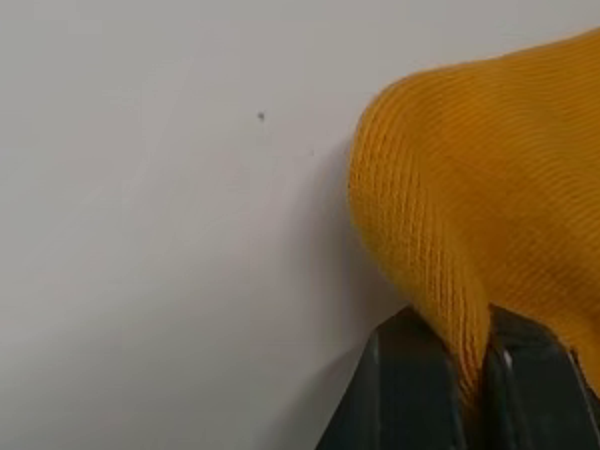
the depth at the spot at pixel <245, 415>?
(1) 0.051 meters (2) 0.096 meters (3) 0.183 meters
(2)
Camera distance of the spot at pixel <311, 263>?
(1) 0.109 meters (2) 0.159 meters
(1)
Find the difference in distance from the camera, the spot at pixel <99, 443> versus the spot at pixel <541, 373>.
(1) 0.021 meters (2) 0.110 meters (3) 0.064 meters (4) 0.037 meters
(1)
